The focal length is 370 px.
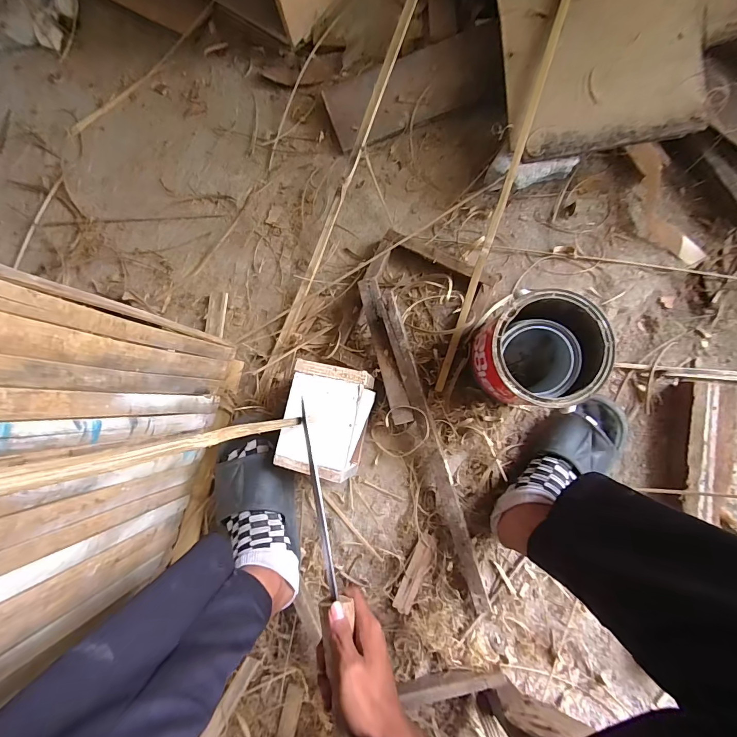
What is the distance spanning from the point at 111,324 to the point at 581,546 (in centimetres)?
55.4

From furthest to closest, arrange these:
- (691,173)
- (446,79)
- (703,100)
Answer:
1. (446,79)
2. (691,173)
3. (703,100)

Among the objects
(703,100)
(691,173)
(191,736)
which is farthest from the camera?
(691,173)

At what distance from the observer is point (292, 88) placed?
731mm

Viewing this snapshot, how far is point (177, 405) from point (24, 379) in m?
0.219

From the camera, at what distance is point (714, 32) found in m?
0.562

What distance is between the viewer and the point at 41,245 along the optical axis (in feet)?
2.428

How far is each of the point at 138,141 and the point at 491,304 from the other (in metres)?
0.776

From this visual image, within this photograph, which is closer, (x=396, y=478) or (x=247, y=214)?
(x=396, y=478)

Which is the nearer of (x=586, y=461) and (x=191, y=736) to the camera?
(x=191, y=736)

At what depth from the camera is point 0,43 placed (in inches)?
31.68

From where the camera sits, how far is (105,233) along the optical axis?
737 millimetres

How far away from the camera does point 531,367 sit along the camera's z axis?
0.596 meters

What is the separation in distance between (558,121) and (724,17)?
0.902ft

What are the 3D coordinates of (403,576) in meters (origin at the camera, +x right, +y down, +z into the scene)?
(0.059, 0.348, 0.617)

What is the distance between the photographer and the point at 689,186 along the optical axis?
0.606m

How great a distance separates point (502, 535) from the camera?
21.62 inches

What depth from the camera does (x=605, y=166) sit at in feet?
2.102

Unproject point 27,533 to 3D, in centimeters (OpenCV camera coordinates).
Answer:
(-32.0, 15.5, 34.6)

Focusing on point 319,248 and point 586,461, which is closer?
point 586,461

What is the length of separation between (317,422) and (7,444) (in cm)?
31.5

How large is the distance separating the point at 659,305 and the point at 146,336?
2.558ft

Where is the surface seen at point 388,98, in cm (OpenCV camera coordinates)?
(3.7, -49.7, 67.9)
